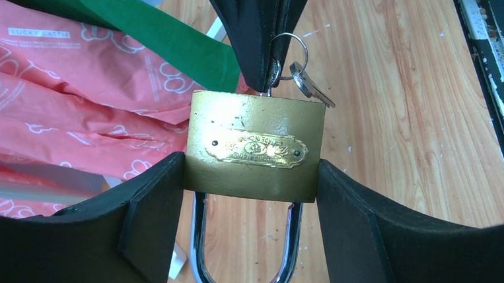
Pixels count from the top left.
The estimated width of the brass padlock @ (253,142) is 2.6 inches.
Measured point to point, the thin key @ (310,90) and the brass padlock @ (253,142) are 1.5 inches apart.
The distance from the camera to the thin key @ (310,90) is 5.6 inches.
